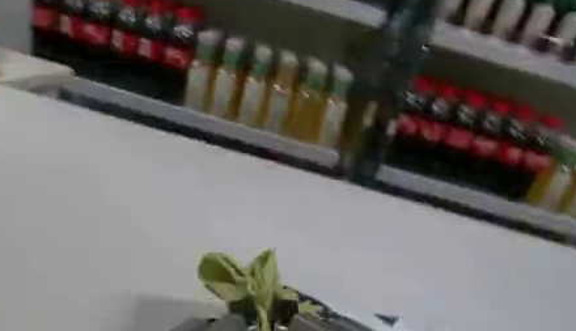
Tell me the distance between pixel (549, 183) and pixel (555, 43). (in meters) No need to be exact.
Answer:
0.36
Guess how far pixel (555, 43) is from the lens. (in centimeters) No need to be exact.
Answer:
118
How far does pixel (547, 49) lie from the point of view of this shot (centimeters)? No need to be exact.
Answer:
119
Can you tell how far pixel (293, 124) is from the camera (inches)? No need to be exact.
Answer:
46
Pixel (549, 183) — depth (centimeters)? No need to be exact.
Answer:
123
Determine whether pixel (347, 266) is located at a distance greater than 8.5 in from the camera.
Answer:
Yes
